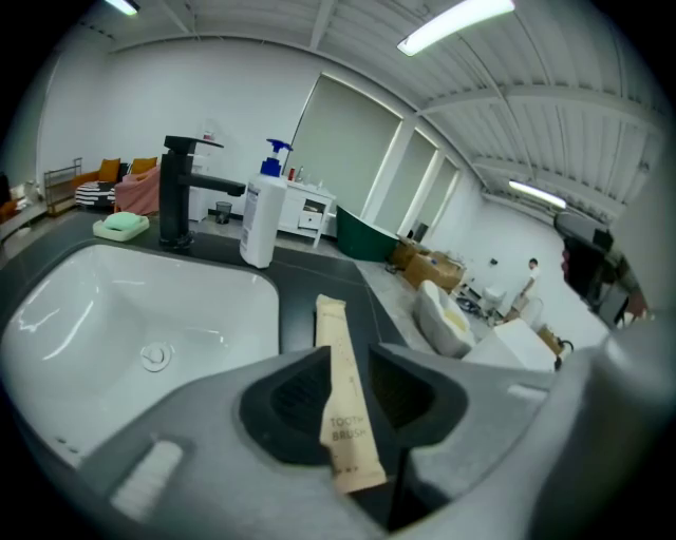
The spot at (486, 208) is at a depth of 333 centimeters.
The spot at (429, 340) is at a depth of 137 centimeters.
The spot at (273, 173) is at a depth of 21 centimeters.
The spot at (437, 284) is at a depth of 214 centimeters.
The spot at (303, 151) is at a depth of 199 centimeters.
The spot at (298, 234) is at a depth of 241 centimeters.
